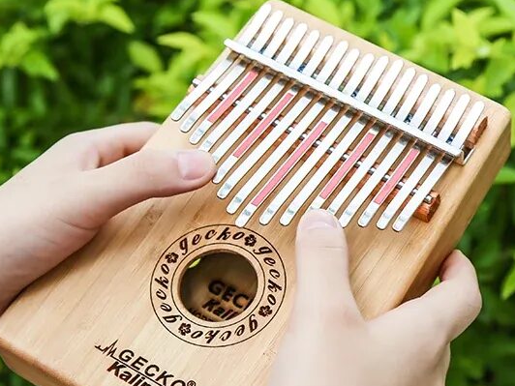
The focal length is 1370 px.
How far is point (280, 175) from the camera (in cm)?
56.0
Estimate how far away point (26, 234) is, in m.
0.555
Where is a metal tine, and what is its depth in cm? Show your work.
Location: (294, 136)
Endpoints: (236, 223), (354, 49)
Span in the image = √((354 − 236)² + (223 − 49)²) = 210 px
Physical span ≈ 8.7 cm
Depth = focal length × physical span ÷ span in the image = 1370 × 8.7 ÷ 210 = 56.8 cm
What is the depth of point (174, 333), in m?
0.542
